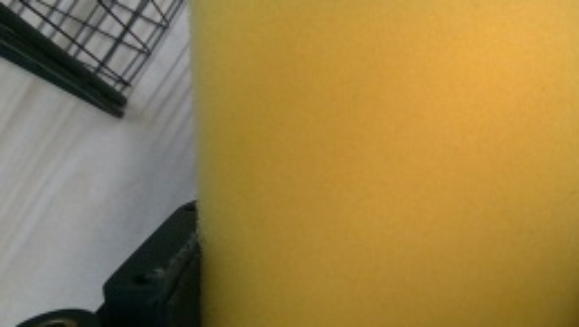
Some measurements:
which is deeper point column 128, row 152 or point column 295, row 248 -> point column 128, row 152
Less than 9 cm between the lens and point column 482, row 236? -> yes
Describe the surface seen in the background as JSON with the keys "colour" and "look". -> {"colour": "pale grey", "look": "smooth with faint streaks"}
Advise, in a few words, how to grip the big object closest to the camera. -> Gently, as it looks soft.
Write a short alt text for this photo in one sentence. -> A large yellow, foam-like object fills the right of the view, with a black wire rack and a dark gripper part at the left.
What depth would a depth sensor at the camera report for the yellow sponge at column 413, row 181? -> 6.9 cm
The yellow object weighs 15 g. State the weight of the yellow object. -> 15 g
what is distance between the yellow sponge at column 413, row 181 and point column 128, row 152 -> 13.6 cm
